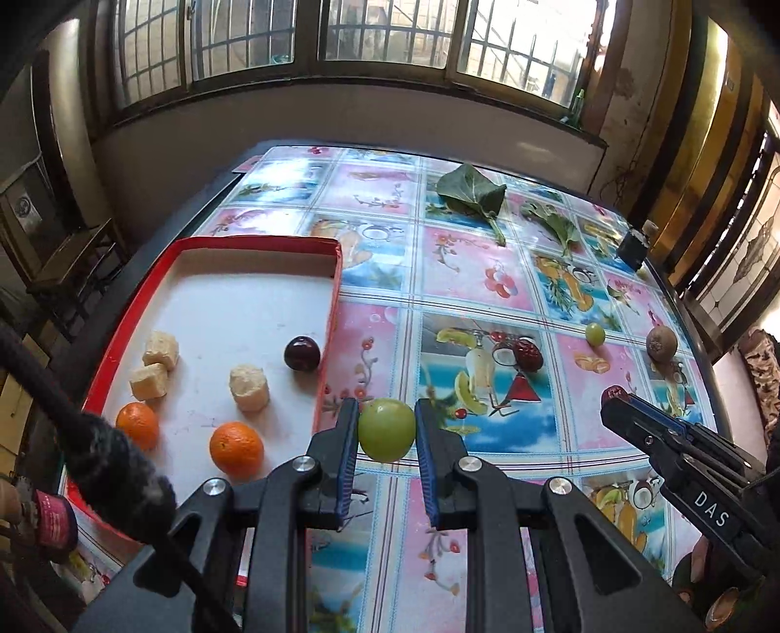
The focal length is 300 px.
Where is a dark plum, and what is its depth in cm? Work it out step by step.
Position in the image: (302, 354)
Edges: (283, 354), (321, 354)
Size in pixels = 321 - 283 = 38 px
Actual size ≈ 2.8 cm
Distance = focal length * actual size / size in pixels = 300 * 2.8 / 38 = 22.1 cm
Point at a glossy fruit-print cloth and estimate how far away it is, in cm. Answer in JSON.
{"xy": [467, 272], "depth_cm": 32.1}
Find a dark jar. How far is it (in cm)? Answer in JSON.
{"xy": [633, 243], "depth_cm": 38.1}
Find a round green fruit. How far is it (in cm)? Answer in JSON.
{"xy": [385, 429], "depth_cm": 10.8}
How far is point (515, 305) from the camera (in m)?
0.297
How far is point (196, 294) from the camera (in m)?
0.261
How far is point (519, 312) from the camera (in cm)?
29.3
